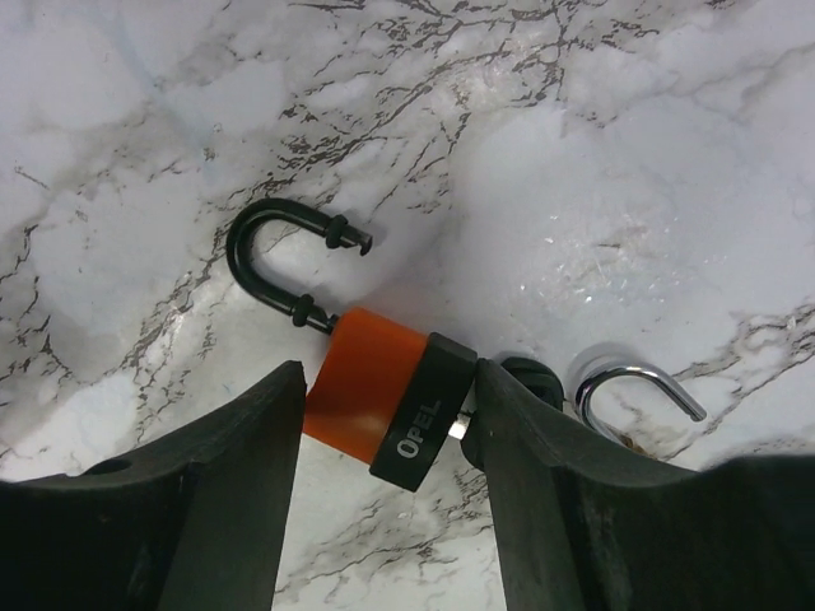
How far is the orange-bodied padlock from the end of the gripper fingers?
1 cm

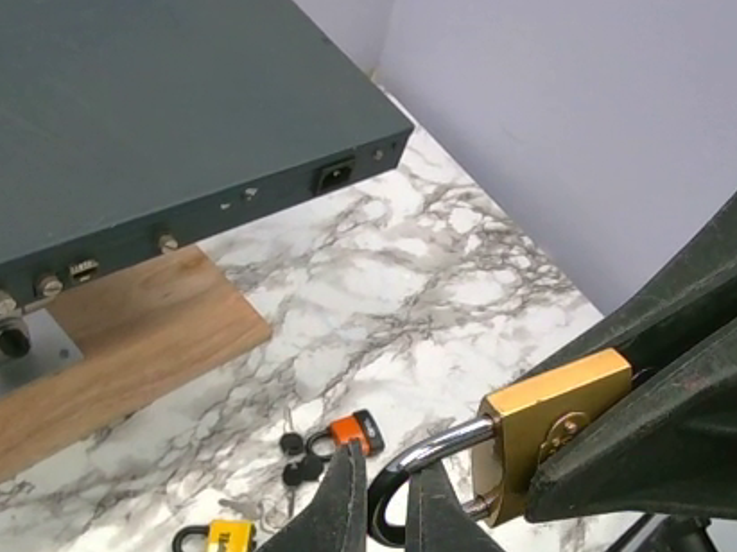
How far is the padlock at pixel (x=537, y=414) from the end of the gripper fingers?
3 cm

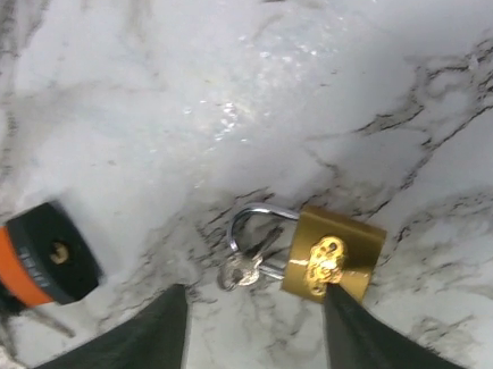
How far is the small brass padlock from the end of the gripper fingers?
3 cm

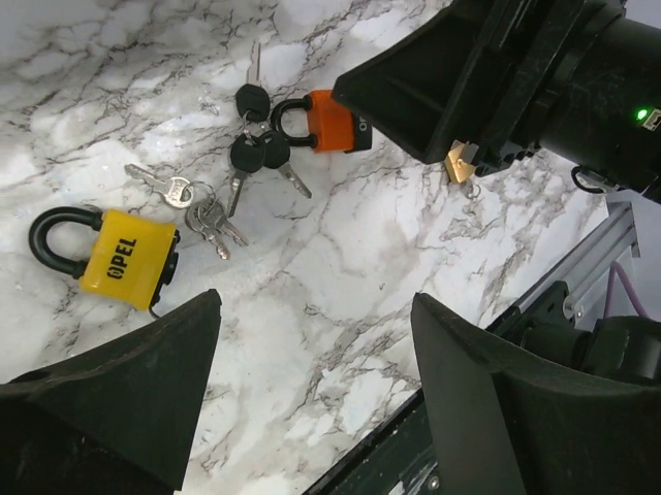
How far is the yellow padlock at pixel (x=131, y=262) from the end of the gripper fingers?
11 cm

